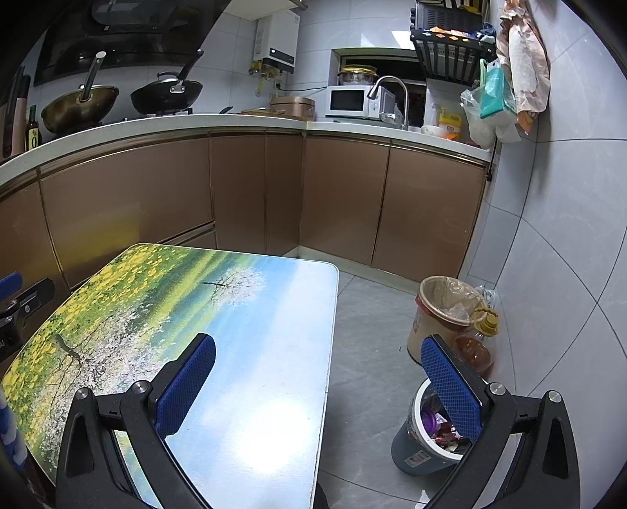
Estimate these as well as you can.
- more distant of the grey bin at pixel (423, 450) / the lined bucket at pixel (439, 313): The lined bucket.
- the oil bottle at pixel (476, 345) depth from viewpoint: 62.1 cm.
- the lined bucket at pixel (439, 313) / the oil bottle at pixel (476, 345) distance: 17.1 cm.
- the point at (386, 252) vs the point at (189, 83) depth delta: 58.8 cm.
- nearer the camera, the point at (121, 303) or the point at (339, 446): The point at (121, 303).
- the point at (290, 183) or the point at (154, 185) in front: The point at (154, 185).
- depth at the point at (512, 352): 48.8 cm.
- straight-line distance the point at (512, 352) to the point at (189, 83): 140.1 cm.
